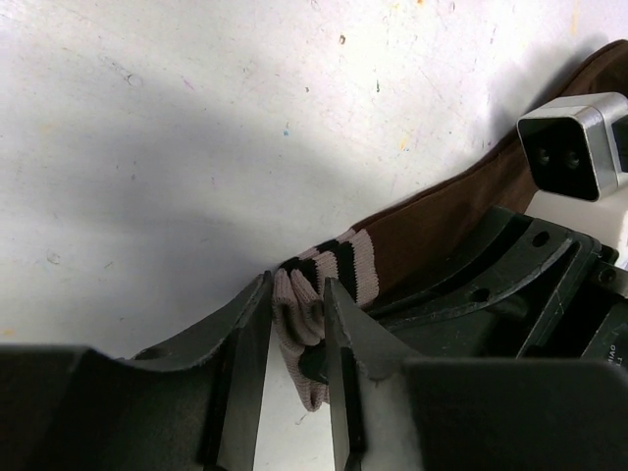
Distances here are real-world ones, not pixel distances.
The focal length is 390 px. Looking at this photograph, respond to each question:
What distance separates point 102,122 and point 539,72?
238 mm

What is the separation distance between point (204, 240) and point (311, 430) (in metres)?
0.136

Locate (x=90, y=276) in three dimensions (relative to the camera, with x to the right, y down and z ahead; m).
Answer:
(-0.067, 0.012, 0.115)

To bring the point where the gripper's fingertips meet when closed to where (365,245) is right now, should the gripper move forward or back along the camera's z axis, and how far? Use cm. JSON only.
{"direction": "forward", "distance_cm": 2.5}

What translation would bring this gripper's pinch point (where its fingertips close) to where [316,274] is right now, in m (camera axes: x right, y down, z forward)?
(0.008, -0.003, 0.011)

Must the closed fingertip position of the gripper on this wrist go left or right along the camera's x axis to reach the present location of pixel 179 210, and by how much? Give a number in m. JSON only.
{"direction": "left", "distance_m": 0.037}

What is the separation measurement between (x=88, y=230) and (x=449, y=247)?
0.172m

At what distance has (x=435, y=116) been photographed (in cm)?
18.4

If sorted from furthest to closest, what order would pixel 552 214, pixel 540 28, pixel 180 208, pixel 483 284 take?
pixel 540 28, pixel 552 214, pixel 483 284, pixel 180 208

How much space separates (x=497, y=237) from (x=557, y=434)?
0.161 meters

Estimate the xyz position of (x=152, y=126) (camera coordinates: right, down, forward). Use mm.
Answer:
(-47, -33, 111)

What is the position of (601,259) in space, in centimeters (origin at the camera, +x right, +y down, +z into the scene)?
(11.7, 0.9, 15.4)

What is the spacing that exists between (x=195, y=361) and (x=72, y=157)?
7.2cm

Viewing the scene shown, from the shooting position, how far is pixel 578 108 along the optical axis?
164 millimetres

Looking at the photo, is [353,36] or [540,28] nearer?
[353,36]

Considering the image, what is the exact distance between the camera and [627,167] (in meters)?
0.160

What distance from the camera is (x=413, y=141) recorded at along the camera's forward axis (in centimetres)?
18.1

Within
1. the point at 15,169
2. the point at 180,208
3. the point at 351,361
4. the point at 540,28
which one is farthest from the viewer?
the point at 540,28

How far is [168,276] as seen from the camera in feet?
0.426

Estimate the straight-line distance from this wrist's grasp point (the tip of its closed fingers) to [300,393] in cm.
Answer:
5.5

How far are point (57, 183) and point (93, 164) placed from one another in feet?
0.034

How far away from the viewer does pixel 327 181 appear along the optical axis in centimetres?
15.7

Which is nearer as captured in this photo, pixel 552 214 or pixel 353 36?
pixel 353 36

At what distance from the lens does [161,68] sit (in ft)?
0.352

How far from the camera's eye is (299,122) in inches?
5.52

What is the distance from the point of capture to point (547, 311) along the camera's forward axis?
15.1cm
